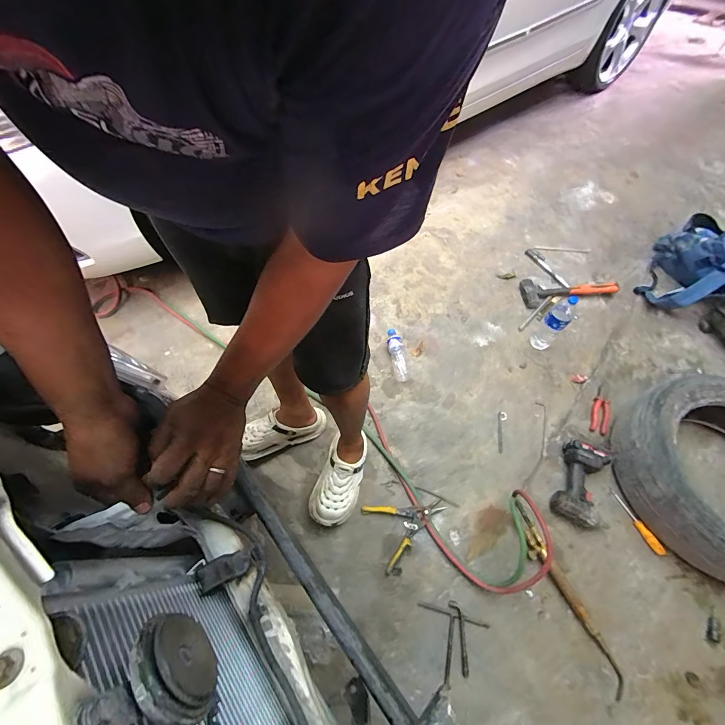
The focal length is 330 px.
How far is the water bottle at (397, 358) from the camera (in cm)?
124.2
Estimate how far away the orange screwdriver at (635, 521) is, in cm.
96.5
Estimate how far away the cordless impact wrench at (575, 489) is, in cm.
98.7
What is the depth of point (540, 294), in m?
1.378
